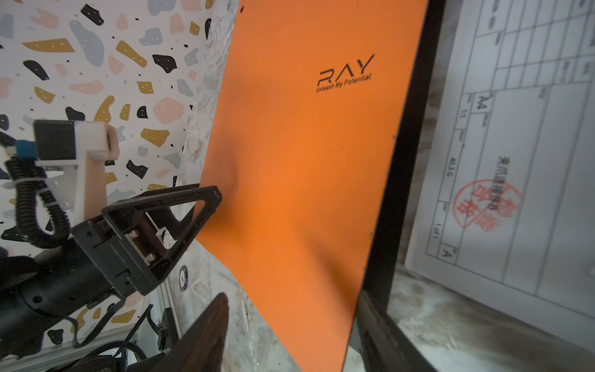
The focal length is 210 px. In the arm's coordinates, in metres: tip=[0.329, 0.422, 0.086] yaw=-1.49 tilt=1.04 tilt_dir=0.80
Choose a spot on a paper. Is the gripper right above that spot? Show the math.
Paper: at (503, 238)
Going straight down, the gripper lands at: (335, 290)
Gap right in the picture ≈ 0.070 m
Gap up in the picture ≈ 0.025 m
Picture right, in the arm's axes = (cos(yaw), sin(yaw)) = (cos(-1.49), sin(-1.49)) = (0.081, -0.997)
Picture up, in the arm's axes = (-sin(yaw), cos(yaw)) = (0.997, 0.081)
Move = gap right · picture right + gap up · picture up = 0.070 · (0.081, -0.997) + 0.025 · (0.997, 0.081) = (0.031, -0.068) m
New position = tip + move = (0.329, 0.422) + (0.031, -0.068) = (0.360, 0.354) m
Distance to move = √(0.031² + (-0.068)²) = 0.075 m
Lined up (within 0.02 m)? 0.075 ≥ 0.02, so no
